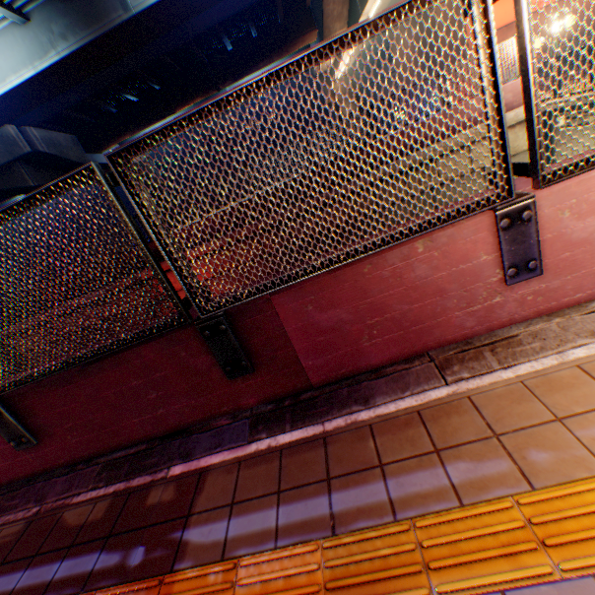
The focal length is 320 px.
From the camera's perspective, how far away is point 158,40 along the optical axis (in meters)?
16.8

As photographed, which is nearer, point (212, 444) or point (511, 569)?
point (511, 569)

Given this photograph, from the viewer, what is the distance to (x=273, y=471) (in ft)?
7.35

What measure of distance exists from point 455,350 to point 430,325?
0.27m

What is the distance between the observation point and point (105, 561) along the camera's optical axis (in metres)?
2.12

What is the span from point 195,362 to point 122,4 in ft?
44.5

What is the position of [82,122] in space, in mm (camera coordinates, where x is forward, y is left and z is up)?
(21080, 14643, 11858)

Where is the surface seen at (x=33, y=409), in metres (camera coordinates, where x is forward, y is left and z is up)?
(2.90, 2.47, -1.05)

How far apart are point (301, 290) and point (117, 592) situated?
7.31ft

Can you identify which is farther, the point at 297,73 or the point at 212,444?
the point at 212,444

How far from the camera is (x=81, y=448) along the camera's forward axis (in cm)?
311

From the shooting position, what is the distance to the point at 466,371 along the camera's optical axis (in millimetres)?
2332

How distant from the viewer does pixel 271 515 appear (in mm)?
1962

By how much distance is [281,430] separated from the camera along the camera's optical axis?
253cm

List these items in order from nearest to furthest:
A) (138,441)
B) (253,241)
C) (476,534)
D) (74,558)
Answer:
(476,534) < (74,558) < (138,441) < (253,241)

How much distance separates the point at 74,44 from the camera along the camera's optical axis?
34.9 feet

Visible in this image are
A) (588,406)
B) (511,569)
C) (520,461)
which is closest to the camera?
(511,569)

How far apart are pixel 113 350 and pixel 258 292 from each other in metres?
1.22

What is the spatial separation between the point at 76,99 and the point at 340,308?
76.3ft

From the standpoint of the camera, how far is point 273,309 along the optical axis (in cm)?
247

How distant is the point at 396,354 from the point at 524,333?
93cm

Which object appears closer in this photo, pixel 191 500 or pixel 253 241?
pixel 191 500

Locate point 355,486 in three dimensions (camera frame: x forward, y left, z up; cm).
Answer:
(193, -35, -115)
